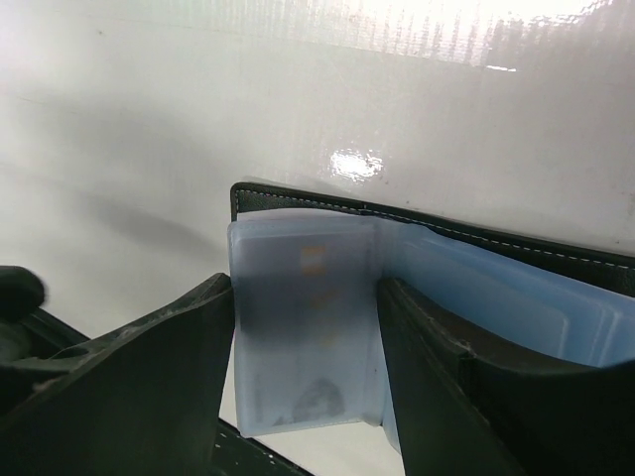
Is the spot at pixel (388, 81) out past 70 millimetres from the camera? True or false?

True

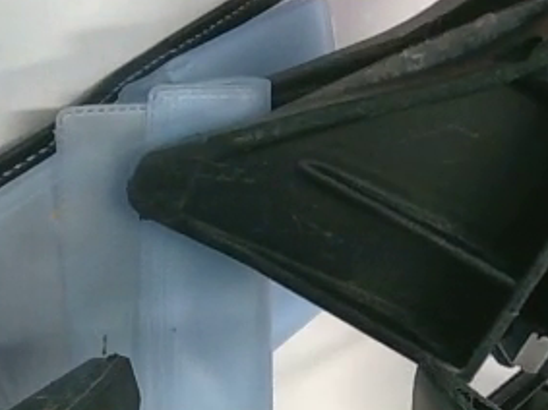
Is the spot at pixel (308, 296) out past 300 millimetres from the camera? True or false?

False

